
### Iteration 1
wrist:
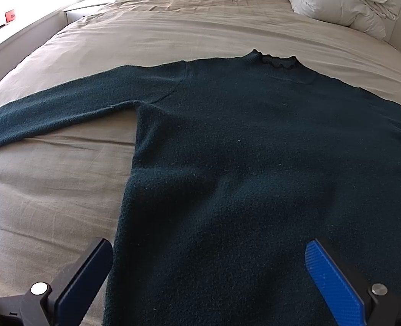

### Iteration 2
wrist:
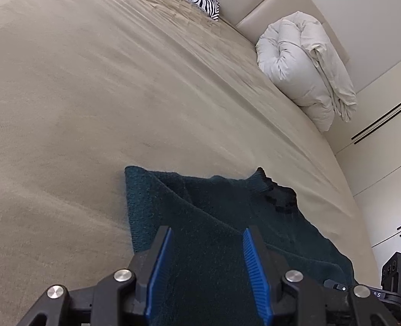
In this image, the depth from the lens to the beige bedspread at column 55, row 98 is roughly 15.9 cm.
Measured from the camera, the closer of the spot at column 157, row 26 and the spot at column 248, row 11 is the spot at column 157, row 26.
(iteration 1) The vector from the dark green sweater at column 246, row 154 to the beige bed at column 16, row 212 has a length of 25.2 cm.
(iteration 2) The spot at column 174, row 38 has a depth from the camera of 45.0 cm.
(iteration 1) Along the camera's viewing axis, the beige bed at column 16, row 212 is 17.7 cm out.
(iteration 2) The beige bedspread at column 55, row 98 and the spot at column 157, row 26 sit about 34.9 cm from each other.
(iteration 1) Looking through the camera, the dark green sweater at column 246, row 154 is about 24.9 cm away.
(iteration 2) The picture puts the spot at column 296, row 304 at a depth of 5.8 cm.
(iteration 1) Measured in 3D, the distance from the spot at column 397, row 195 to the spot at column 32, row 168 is 43.7 cm.
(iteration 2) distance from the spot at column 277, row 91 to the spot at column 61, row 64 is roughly 101.6 cm
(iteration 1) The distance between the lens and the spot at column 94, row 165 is 22.4 cm.
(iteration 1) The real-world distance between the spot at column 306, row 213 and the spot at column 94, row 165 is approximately 21.5 cm.
